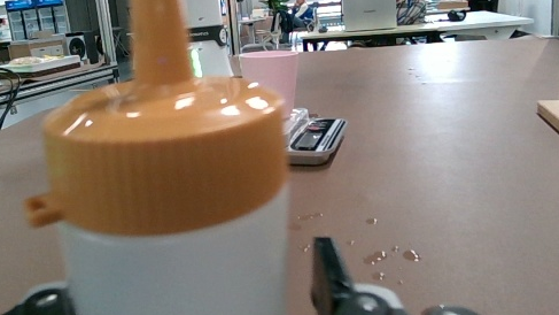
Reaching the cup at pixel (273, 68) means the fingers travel 4.1 cm right, 4.5 cm up and 38.7 cm forward.
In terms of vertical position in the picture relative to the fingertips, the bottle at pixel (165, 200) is further up.
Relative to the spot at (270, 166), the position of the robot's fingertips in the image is lower.
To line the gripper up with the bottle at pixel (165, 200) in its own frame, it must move 5.0 cm up.
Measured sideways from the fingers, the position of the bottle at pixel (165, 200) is 0.5 cm left.
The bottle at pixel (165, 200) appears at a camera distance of 7.9 cm.
